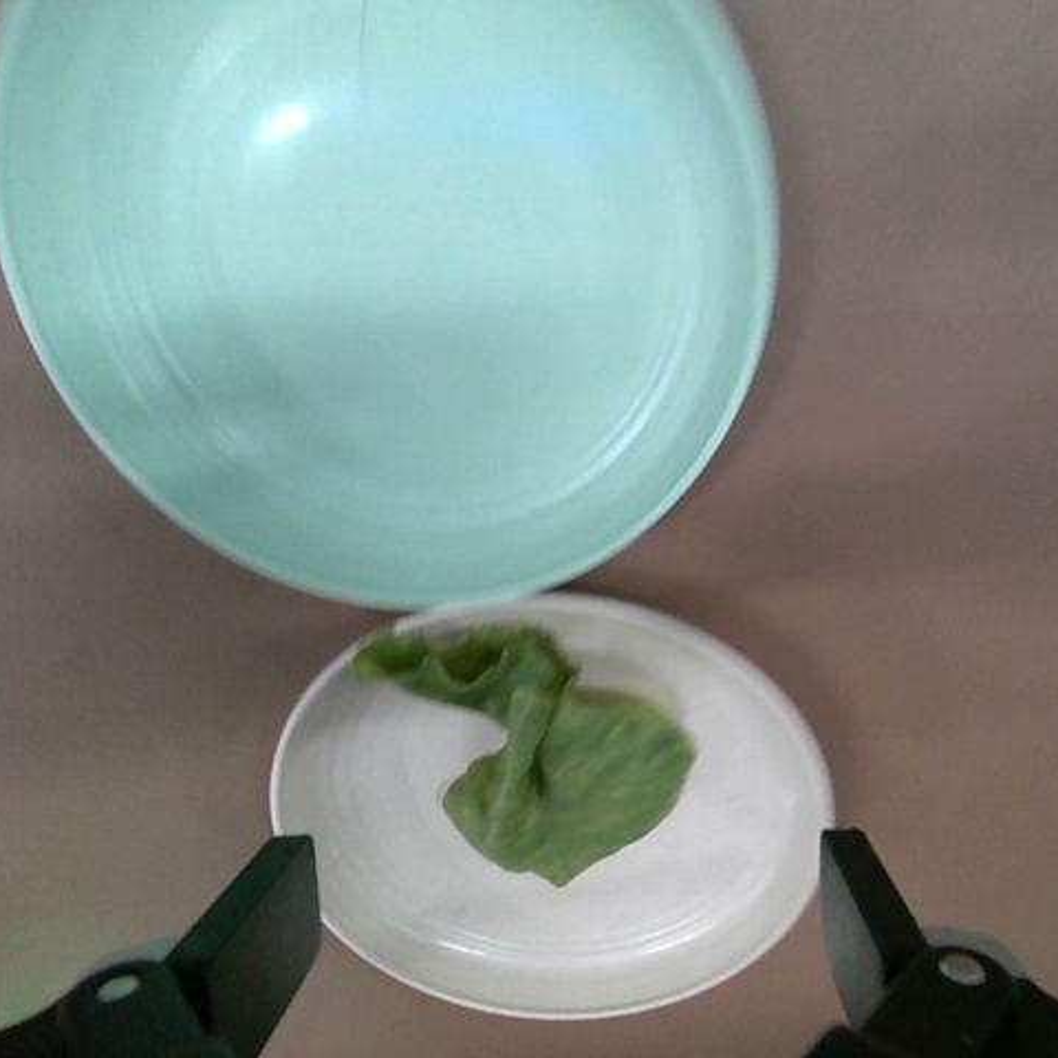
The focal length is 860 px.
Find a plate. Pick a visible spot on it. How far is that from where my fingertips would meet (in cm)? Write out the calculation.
Where the fingertips would meet: pixel (572, 843), depth ~ 16.4 cm
Plate: pixel (395, 285), depth ~ 23.7 cm
Ahead = object depth - fingertip depth = 23.7 - 16.4 = 7.3 cm
Right of the fingertips ~ -5.4 cm
Down from the fingertips ~ -12.9 cm
Total distance = sqrt(ahead**2 + right**2 + down**2) = sqrt(7.3**2 + (-5.4)**2 + (-12.9)**2) = 15.8 cm
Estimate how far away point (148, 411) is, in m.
0.240
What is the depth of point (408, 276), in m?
0.236
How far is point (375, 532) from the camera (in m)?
0.259
